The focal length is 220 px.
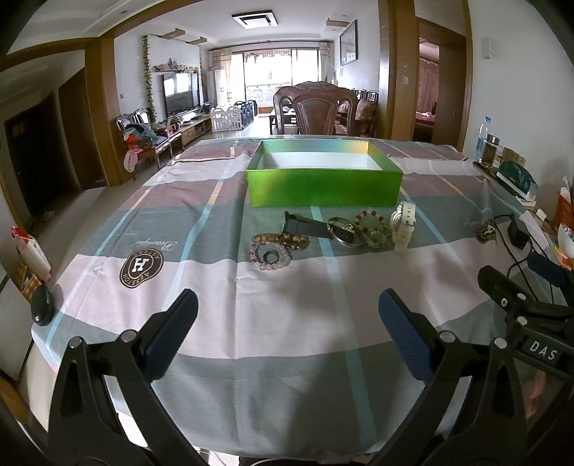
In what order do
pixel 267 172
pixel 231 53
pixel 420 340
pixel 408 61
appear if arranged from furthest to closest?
1. pixel 231 53
2. pixel 408 61
3. pixel 267 172
4. pixel 420 340

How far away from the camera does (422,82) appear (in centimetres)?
364.7

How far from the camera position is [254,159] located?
0.417 m

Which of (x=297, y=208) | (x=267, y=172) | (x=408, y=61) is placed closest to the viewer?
(x=267, y=172)

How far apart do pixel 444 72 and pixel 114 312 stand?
392.3 cm

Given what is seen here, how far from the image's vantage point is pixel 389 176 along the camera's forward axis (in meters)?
0.347

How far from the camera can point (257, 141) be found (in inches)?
29.63

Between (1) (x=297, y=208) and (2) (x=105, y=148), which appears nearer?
(1) (x=297, y=208)

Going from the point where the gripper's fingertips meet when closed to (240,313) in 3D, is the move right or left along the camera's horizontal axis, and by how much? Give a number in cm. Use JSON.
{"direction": "left", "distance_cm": 5.0}

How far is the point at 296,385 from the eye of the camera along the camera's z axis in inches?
6.21

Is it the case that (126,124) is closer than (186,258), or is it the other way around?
(186,258)

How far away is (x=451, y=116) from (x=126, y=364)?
360.2 cm

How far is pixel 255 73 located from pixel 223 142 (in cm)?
545.8

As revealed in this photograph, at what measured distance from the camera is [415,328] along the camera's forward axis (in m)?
0.069

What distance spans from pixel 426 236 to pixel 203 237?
1.185 feet

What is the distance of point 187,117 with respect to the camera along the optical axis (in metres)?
3.941

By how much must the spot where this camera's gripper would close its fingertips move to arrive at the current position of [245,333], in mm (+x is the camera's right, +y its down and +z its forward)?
(-41, 73, 71)

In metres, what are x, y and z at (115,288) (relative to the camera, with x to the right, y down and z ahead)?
(-0.246, 0.087, 0.237)

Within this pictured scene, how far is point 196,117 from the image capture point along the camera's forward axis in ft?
13.617

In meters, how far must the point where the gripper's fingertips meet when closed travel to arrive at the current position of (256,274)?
0.143

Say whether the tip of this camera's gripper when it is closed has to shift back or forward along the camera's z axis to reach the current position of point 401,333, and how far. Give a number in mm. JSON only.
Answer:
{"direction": "back", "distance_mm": 52}

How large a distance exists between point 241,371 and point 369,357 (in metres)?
0.122

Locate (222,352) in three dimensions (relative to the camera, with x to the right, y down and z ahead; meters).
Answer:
(-0.062, 0.122, 0.183)

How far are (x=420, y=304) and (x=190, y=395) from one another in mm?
266

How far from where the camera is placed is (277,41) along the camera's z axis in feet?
13.904

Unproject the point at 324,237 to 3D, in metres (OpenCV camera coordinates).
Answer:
(0.054, 0.015, 0.316)

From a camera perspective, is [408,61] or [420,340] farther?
[408,61]
